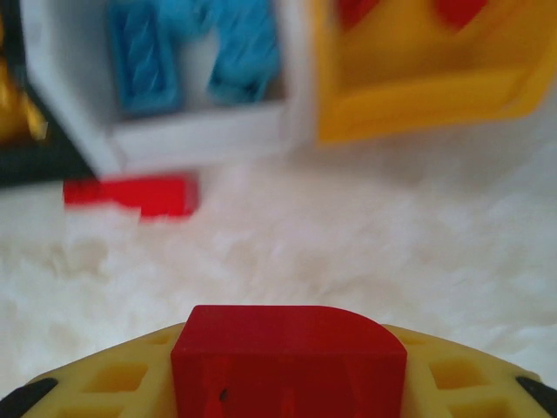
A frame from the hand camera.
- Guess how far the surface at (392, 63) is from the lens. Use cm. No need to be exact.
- 22 cm
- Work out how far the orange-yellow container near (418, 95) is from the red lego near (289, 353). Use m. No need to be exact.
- 0.16 m
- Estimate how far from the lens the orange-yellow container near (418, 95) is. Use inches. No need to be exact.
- 7 in
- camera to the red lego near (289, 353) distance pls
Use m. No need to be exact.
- 0.07 m
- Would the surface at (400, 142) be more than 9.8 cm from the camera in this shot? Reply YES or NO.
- YES
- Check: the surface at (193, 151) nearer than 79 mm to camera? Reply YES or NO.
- NO
